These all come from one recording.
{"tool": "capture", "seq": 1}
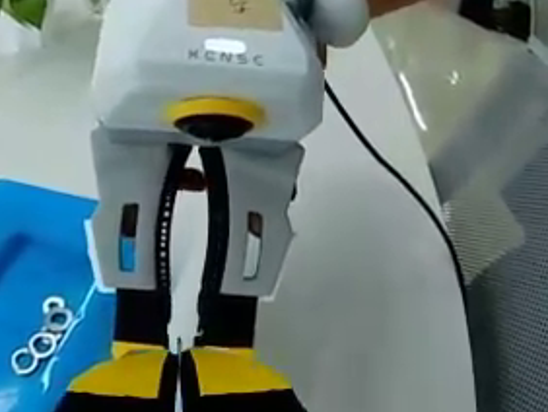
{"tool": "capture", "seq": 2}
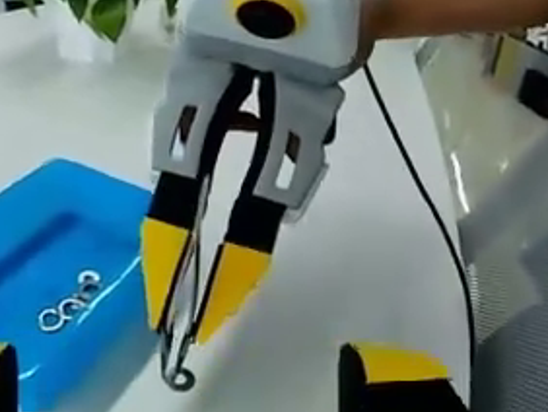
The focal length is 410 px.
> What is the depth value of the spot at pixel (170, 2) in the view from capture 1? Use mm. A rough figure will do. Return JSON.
{"result_mm": 93}
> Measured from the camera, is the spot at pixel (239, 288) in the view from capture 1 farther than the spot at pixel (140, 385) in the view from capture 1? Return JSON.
{"result": true}
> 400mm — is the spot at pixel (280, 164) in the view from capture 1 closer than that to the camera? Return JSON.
{"result": true}
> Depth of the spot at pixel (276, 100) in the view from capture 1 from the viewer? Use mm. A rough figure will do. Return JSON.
{"result_mm": 105}
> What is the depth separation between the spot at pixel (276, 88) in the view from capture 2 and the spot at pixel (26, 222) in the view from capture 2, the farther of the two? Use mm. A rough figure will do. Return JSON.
{"result_mm": 85}
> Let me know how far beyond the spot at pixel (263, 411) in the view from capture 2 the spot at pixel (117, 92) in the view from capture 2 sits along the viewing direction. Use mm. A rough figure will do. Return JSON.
{"result_mm": 329}
